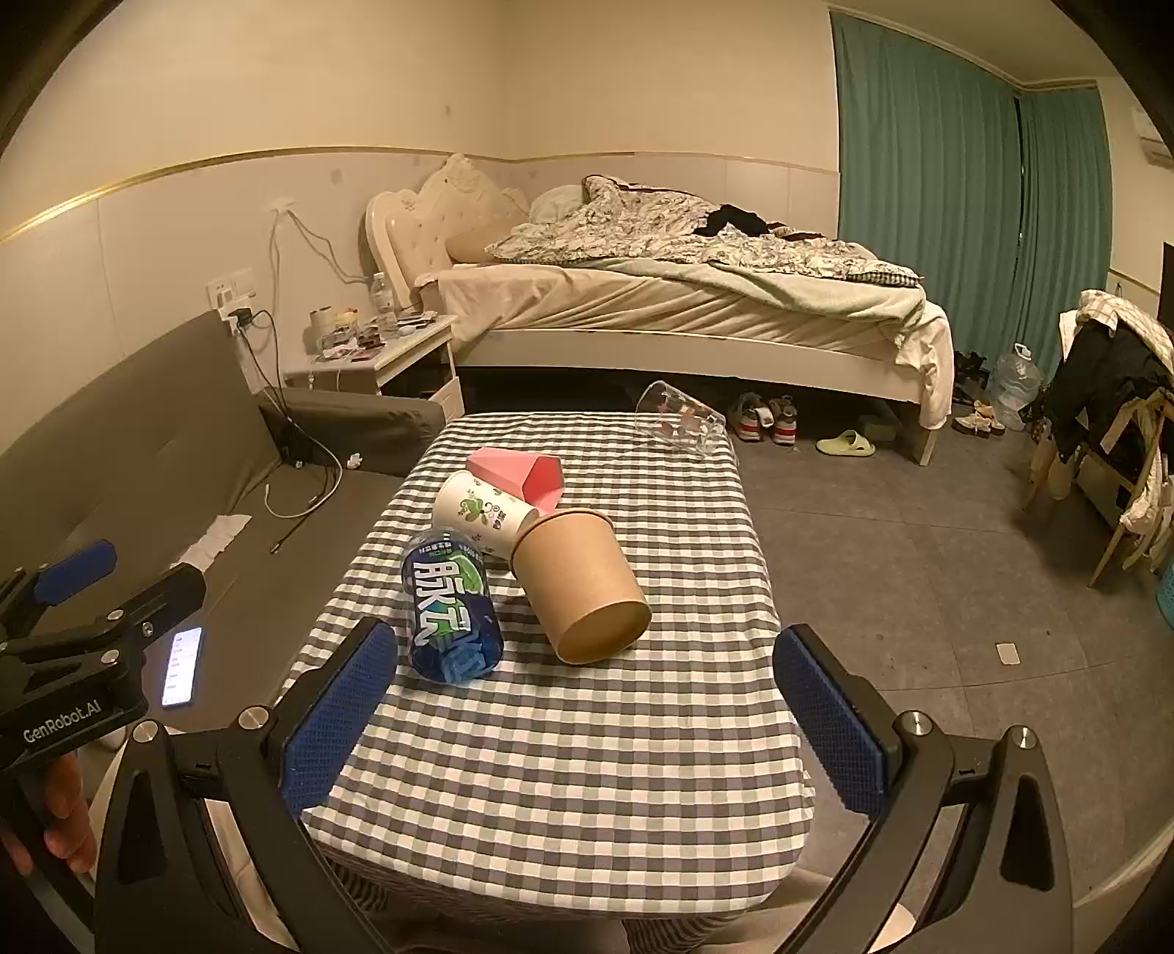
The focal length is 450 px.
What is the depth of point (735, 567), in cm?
39.3
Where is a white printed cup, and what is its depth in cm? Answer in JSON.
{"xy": [475, 508], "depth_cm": 38.8}
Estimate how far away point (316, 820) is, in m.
0.205
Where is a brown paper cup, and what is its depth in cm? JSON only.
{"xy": [577, 577], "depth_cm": 29.8}
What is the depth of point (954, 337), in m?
2.281
